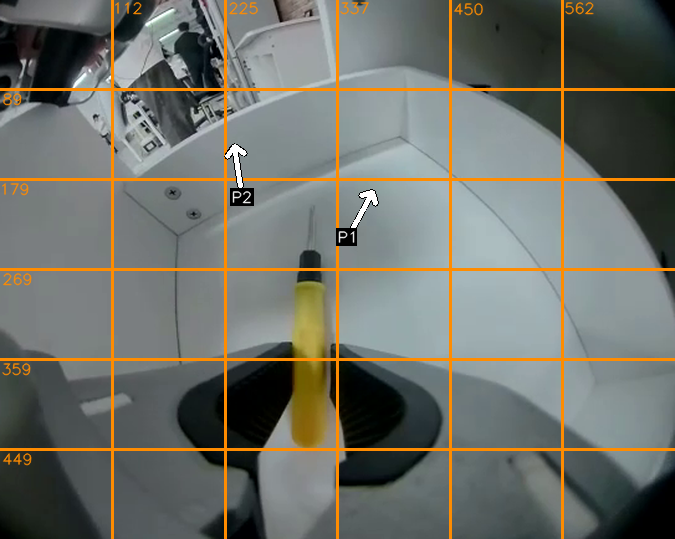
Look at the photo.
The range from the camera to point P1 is 16.3cm.
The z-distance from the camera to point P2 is 12.3cm.
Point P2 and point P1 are 12.8cm apart.
